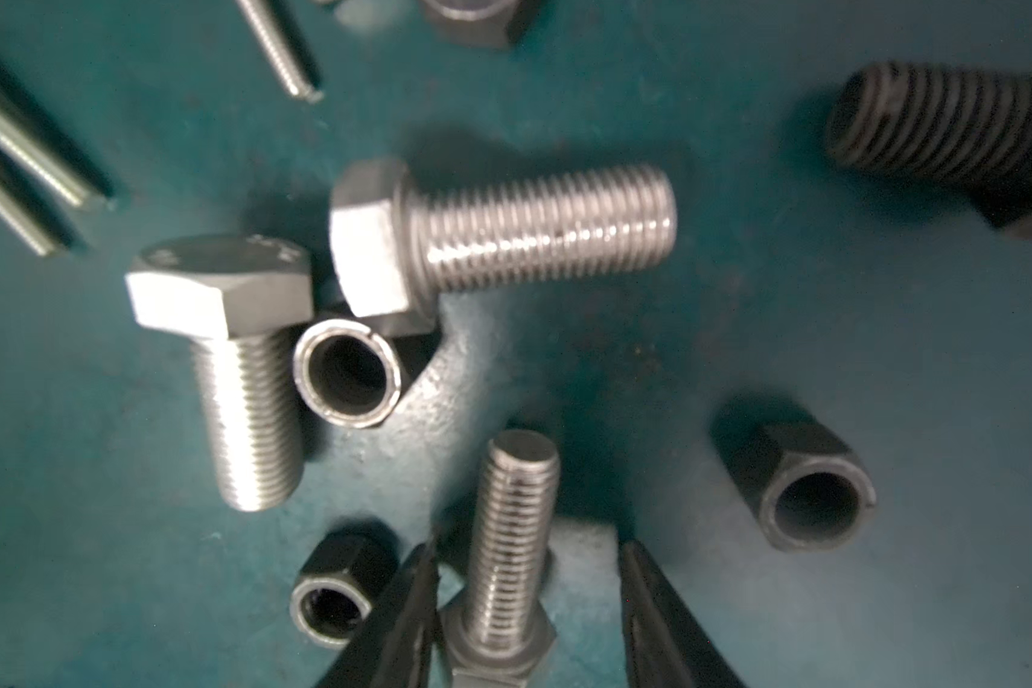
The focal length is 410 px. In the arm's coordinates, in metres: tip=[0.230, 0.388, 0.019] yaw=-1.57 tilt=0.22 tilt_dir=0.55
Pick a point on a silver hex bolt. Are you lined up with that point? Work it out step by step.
Silver hex bolt: pixel (520, 480)
Spot straight below the gripper: (518, 567)
Error right in the picture ≈ 0.002 m
Error up in the picture ≈ 0.029 m
Picture right, in the arm's axes = (cos(yaw), sin(yaw)) = (cos(-1.57), sin(-1.57)) = (0.001, -1.000)
Picture up, in the arm's axes = (-sin(yaw), cos(yaw)) = (1.000, 0.001)
Move = error right × picture right + error up × picture up = 0.002 × (0.001, -1.000) + 0.029 × (1.000, 0.001) = (0.029, -0.002) m
Target = tip + move = (0.230, 0.388) + (0.029, -0.002) = (0.259, 0.386) m
Length of the move = √(0.029² + (-0.002)²) = 0.029 m
Lined up (within 0.02 m)? 0.029 ≥ 0.02, so no
